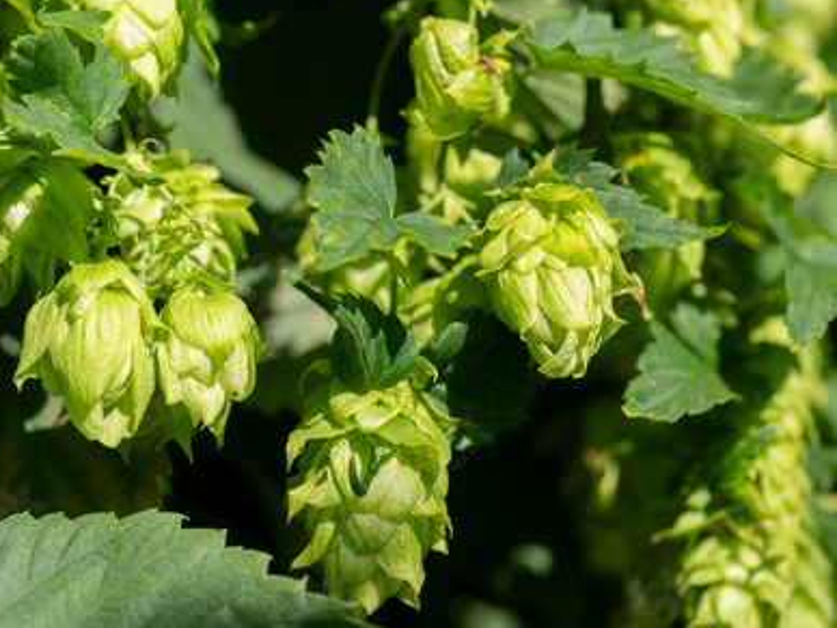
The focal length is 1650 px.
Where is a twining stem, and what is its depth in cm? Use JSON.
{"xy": [408, 22], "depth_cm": 33.9}
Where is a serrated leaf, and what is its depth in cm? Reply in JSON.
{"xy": [626, 203], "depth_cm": 30.7}
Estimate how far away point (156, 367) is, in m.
0.283
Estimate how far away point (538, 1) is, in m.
0.364
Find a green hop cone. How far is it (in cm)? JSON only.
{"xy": [372, 488], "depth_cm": 28.2}
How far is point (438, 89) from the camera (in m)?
0.305
